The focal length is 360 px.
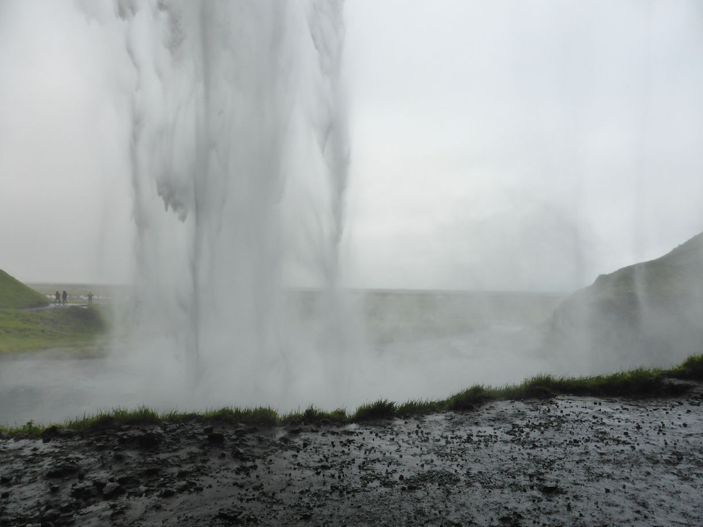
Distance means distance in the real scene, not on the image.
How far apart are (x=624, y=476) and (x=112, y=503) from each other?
867 centimetres

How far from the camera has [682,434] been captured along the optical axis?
8102 millimetres

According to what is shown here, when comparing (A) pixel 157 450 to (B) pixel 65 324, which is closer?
(A) pixel 157 450

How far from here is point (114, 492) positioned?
5922 mm

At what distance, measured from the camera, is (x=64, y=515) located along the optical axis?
5.35 meters

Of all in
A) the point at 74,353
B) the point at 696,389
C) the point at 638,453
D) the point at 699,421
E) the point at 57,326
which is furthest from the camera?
the point at 57,326

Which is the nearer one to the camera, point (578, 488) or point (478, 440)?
point (578, 488)

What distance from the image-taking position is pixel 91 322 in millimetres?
36156

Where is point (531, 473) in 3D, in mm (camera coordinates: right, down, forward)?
(3317, 3868, 6625)

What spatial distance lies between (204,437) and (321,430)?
269 centimetres

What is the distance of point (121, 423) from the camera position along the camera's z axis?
28.9ft

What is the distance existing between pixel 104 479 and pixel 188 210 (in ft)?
44.8

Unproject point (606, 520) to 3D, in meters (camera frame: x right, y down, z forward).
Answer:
(3.68, 3.72, 5.20)

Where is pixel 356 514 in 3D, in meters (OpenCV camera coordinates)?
(0.07, 3.81, 5.46)

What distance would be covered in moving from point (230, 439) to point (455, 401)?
638cm

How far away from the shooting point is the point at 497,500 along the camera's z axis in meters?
5.77

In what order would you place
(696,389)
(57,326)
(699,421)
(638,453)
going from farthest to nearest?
1. (57,326)
2. (696,389)
3. (699,421)
4. (638,453)

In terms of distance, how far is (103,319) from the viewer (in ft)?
125

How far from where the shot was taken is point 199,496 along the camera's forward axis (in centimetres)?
587

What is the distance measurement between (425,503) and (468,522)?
2.43 feet

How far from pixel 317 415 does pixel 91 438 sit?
5160 mm

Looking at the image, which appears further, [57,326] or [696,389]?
[57,326]

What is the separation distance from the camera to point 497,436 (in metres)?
8.38
